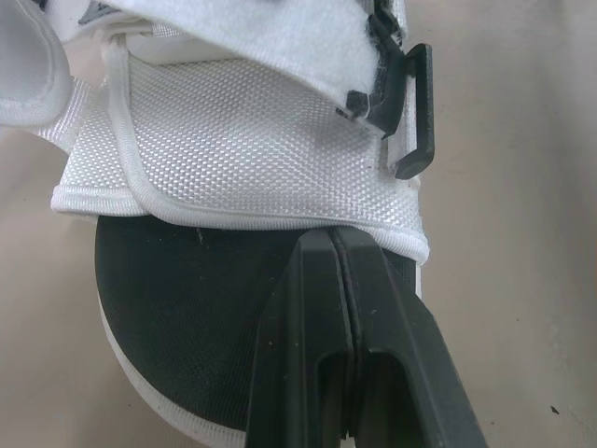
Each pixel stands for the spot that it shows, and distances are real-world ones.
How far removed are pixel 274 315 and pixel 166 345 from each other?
0.140 feet

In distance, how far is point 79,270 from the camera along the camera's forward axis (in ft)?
0.43

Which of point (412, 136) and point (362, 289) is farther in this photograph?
point (412, 136)

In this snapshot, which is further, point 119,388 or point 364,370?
point 119,388

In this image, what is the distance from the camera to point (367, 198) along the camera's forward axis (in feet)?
0.31

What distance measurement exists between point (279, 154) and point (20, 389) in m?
0.10

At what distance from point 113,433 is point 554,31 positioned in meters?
0.26

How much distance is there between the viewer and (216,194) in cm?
9.6

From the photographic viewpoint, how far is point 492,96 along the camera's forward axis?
167 mm

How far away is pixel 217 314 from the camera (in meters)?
0.09

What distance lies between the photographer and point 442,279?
0.11m

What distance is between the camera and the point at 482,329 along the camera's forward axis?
104 mm

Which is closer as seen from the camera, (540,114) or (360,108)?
(360,108)

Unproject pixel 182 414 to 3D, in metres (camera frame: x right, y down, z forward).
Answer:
(-0.027, 0.044, 0.084)

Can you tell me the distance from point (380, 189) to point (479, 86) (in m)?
0.11

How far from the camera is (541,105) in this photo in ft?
0.52

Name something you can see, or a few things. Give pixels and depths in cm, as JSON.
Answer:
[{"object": "black footbed", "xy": [186, 309], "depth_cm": 9.5}]

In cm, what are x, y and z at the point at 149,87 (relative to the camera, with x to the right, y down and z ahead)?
(-4.5, -4.1, 10.9)
